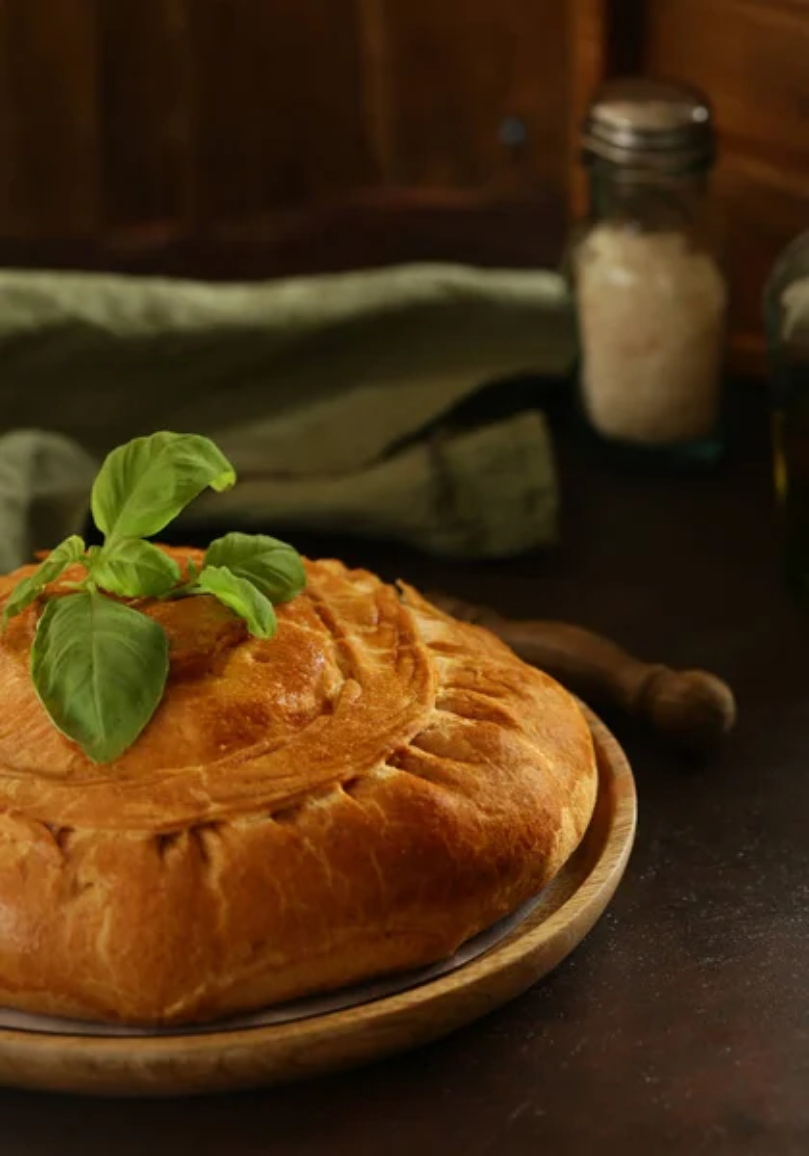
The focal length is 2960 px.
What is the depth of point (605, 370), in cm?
114.1
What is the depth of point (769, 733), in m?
0.957
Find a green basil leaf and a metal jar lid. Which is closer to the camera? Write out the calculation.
Green basil leaf: at (99, 671), depth ≈ 78.0 cm
Metal jar lid: at (650, 126), depth ≈ 109.5 cm
Depths: 78.0 < 109.5
Closer: green basil leaf
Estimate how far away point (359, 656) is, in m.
0.829
